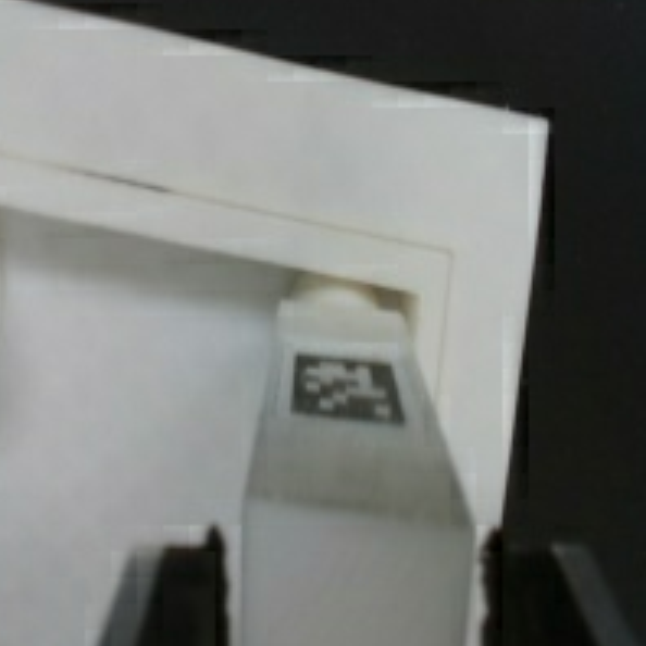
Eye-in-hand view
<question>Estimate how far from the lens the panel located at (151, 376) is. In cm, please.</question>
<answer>15.9 cm or so.</answer>
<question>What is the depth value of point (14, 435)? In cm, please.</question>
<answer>The depth is 16.1 cm.</answer>
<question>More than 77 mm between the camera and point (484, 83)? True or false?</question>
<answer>true</answer>
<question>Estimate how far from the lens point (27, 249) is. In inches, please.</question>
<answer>Estimated at 6.0 in.</answer>
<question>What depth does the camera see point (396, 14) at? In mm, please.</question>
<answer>Point (396, 14) sits about 146 mm away.</answer>
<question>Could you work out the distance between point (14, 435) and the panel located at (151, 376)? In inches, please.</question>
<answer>That's roughly 1.7 in.</answer>
